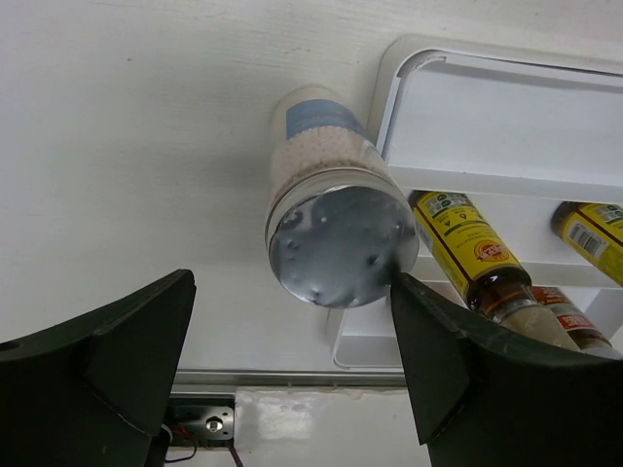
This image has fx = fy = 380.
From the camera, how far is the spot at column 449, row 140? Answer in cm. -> Relative to the camera, the spot at column 449, row 140 sits at a depth of 27.1 cm.
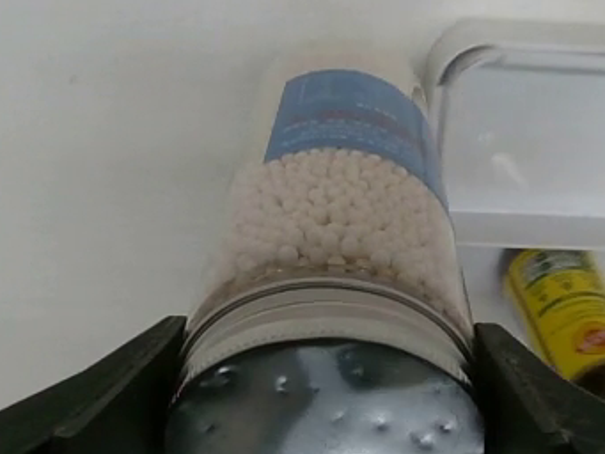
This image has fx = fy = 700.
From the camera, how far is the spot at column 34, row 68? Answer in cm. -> Relative to the camera, the spot at column 34, row 68 sits at a depth of 31.9 cm.
